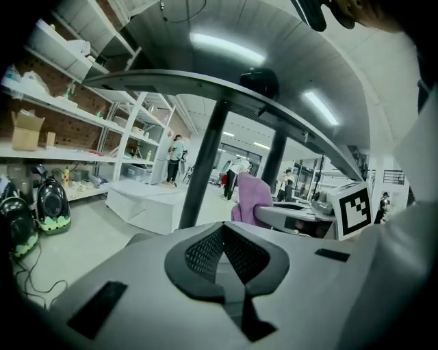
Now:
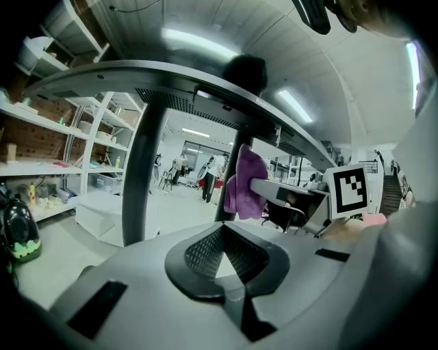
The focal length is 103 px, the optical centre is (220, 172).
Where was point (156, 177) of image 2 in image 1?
[182, 172]
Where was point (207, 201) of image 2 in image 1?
[228, 198]
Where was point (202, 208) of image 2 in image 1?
[223, 205]
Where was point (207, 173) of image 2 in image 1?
[229, 170]
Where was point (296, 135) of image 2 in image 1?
[319, 138]
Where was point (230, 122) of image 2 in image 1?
[276, 127]
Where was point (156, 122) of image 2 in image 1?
[223, 122]
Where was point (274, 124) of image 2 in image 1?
[304, 130]
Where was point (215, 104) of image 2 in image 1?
[272, 117]
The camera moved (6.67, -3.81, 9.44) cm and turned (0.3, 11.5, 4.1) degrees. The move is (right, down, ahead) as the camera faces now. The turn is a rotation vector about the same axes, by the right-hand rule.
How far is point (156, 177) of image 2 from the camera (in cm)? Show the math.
Same point in image 1: (182, 172)
Lens distortion: too large to triangulate
Depth ≈ 272.7 cm
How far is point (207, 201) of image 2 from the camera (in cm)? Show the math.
Same point in image 1: (228, 198)
Lens distortion: small
Corrected for the turn = (228, 198) rotated by (-0.3, -11.5, -4.1) degrees = (209, 199)
Parallax in x = 209 − 207 = 2 px, too small to triangulate
Depth ≈ 295.4 cm
